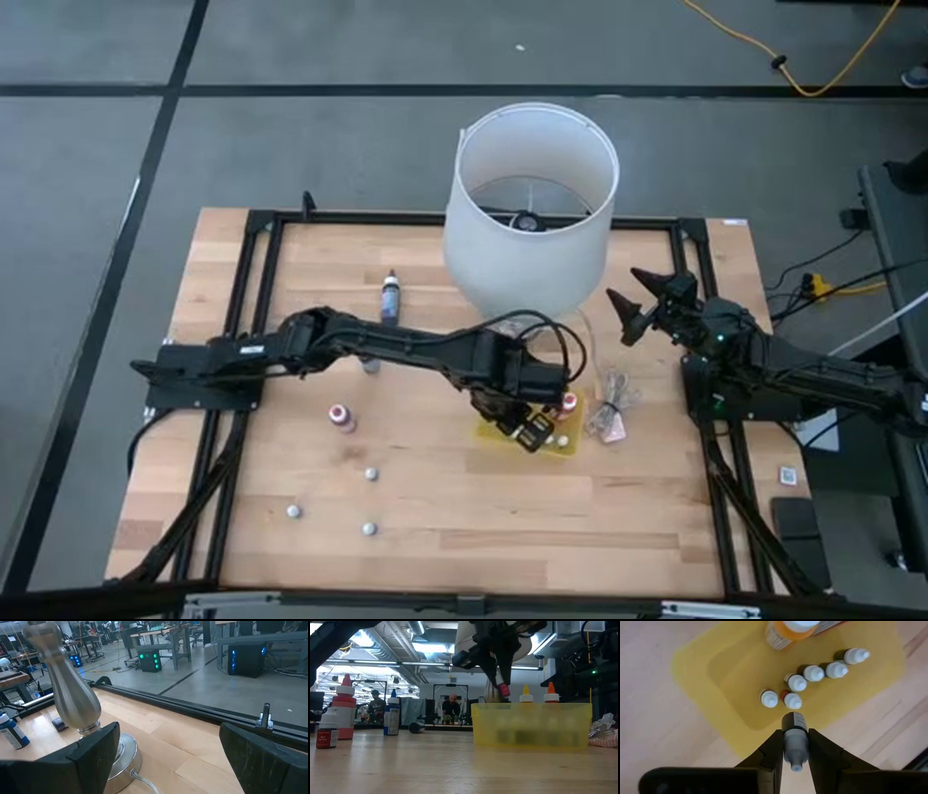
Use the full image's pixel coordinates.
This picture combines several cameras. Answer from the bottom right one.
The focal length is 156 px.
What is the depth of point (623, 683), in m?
0.18
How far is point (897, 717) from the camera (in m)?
0.28
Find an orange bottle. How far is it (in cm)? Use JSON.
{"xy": [788, 631], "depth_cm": 12.5}
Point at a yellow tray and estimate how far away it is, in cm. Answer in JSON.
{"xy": [711, 674], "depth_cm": 19.4}
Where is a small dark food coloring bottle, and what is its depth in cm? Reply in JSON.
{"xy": [794, 736], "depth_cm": 9.0}
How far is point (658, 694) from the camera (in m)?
0.19
